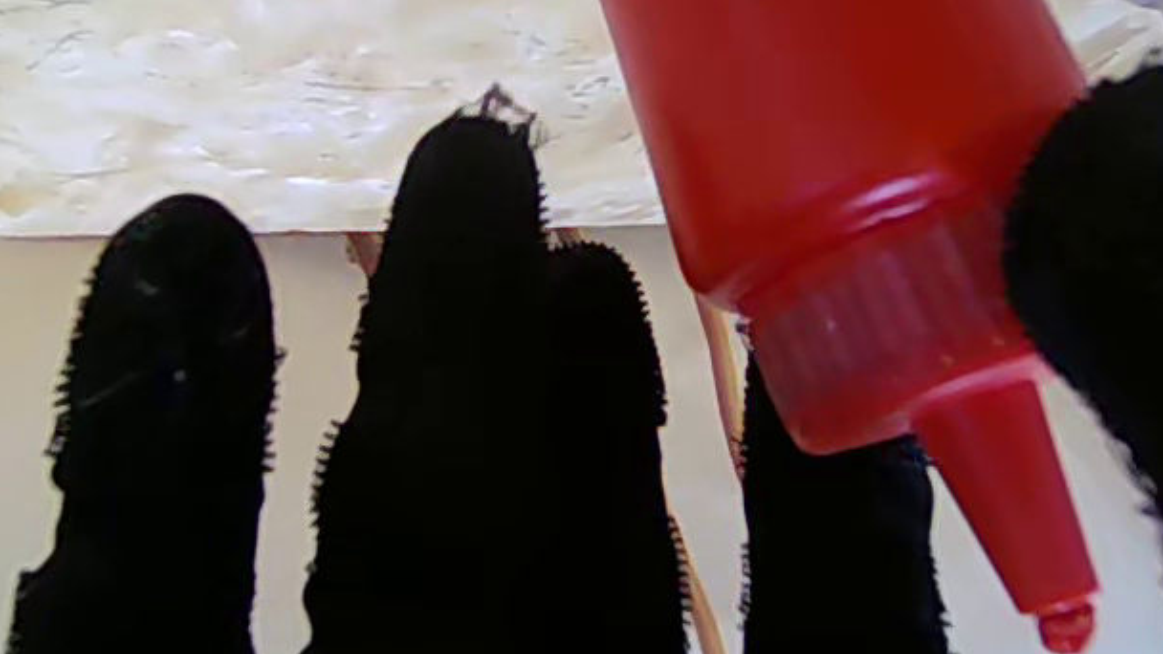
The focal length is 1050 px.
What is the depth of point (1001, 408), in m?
0.096
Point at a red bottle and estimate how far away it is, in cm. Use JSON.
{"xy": [850, 69], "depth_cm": 9.5}
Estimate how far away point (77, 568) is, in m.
0.090
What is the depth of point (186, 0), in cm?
23.2
